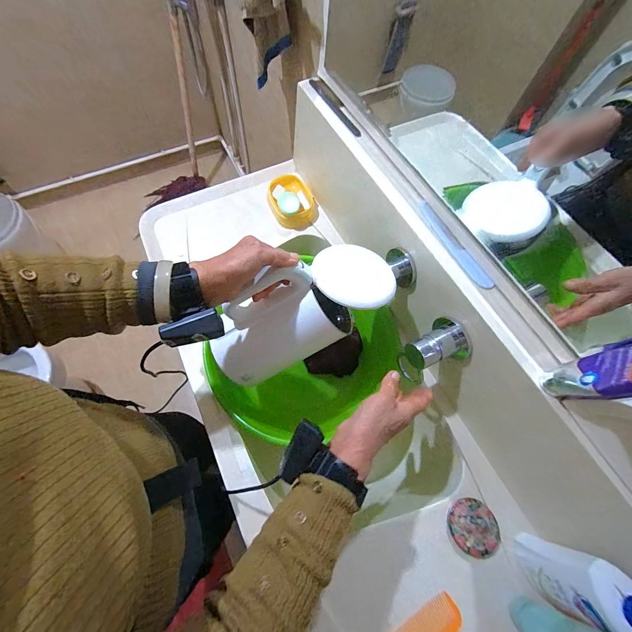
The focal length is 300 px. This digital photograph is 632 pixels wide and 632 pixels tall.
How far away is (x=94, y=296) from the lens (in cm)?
30.0

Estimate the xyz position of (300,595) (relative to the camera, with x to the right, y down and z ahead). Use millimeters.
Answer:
(-16, 263, 289)

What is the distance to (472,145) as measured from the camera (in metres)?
0.827

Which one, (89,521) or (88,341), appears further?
(88,341)

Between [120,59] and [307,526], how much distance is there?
2.030 metres

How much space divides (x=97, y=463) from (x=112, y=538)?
60mm

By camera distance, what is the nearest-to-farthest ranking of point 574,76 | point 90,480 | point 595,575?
point 90,480 < point 595,575 < point 574,76

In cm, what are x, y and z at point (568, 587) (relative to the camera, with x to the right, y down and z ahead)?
(30.3, 32.7, 38.9)

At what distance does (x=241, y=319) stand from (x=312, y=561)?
1.057ft

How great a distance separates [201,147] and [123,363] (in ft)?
4.266

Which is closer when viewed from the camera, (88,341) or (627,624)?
(627,624)

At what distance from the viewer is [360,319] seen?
0.677m

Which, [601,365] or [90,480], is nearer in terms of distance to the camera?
[90,480]

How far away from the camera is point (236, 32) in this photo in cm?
107.3

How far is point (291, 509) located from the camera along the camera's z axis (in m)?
0.338

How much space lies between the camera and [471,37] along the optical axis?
5.615 ft

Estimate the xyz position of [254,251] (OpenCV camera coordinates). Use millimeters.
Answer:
(-79, -81, 378)

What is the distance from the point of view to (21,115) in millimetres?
1349

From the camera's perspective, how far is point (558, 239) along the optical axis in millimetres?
725

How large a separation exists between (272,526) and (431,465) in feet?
1.227

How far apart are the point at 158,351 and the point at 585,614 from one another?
1260 mm

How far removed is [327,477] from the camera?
13.44 inches

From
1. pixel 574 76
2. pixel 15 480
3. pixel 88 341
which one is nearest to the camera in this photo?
pixel 15 480
